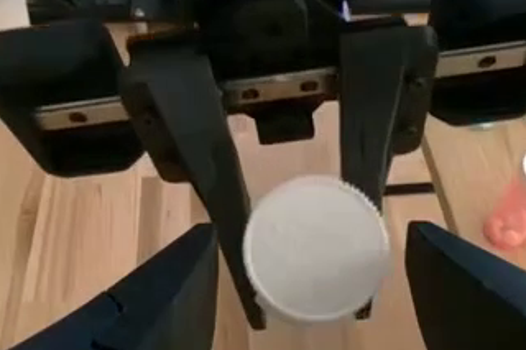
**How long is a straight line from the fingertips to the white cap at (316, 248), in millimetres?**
12 millimetres

